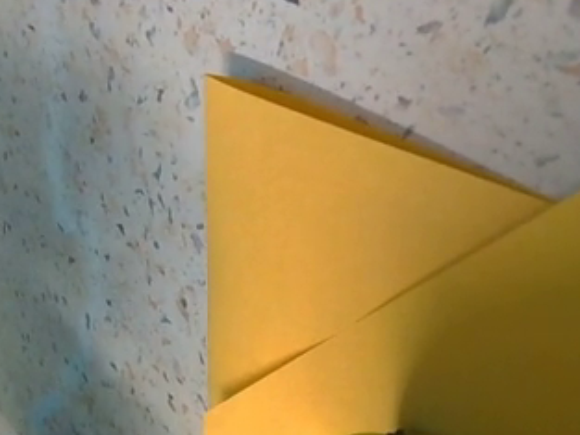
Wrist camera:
Tell me how far into the scene pixel x=466, y=39 sits, measured from the camera.
(A) 158 millimeters
(B) 345 millimeters
(C) 72 millimeters
(D) 33 millimeters
Answer: C
In this picture, how far from the camera is pixel x=245, y=313?
(A) 312 millimeters
(B) 187 millimeters
(C) 67 millimeters
(D) 112 millimeters
Answer: D
Find the distance between pixel x=219, y=273 and the camera.
(A) 68 millimeters
(B) 116 millimeters
Answer: B
How far does pixel x=156, y=334 lie from the point of view of this shot?
(A) 93 millimeters
(B) 145 millimeters
Answer: B
Could you figure out which of pixel x=158, y=87 and pixel x=32, y=284 is farther away?
(A) pixel x=32, y=284
(B) pixel x=158, y=87
Answer: A
Determine whether pixel x=201, y=310 is located at a distance greater than 100 millimeters from the camera.
(A) No
(B) Yes
Answer: B
